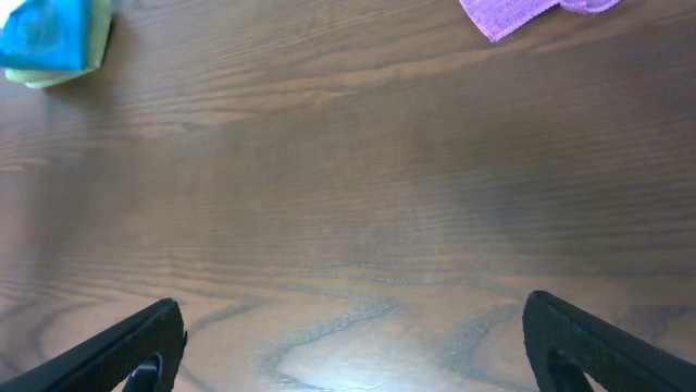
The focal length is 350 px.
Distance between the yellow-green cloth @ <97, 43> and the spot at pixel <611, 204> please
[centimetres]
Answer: 63.1 centimetres
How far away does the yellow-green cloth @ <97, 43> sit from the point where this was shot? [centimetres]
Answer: 49.9 centimetres
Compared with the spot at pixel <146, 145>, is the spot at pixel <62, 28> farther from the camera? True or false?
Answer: true
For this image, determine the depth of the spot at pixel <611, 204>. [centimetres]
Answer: 21.4 centimetres
